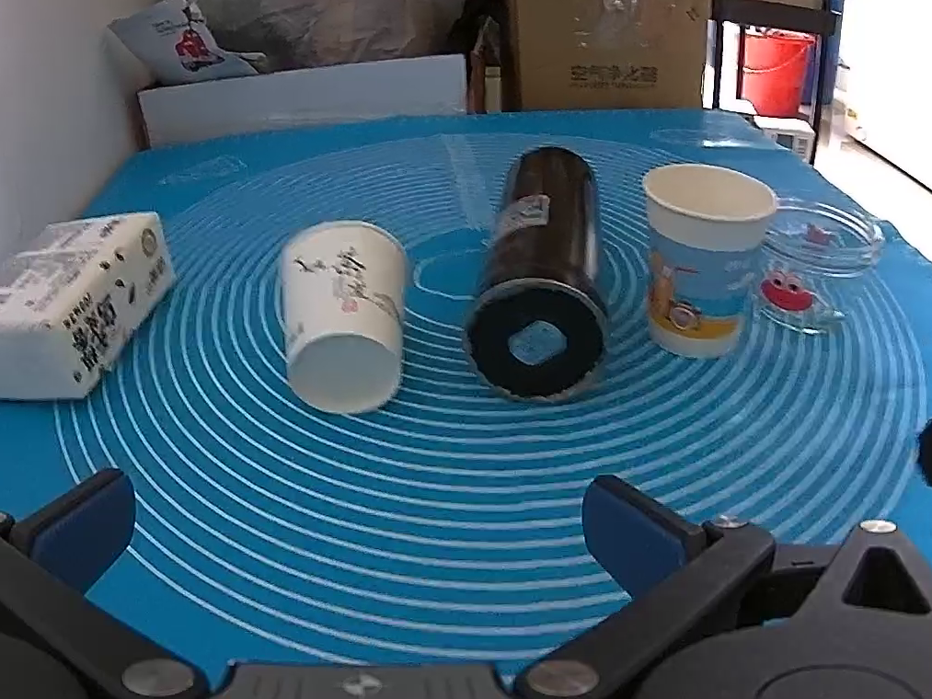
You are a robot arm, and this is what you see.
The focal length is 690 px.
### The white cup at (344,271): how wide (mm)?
53 mm

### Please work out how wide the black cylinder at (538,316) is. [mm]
53 mm

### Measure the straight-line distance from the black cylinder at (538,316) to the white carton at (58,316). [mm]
229 mm

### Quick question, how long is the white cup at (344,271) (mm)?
95 mm

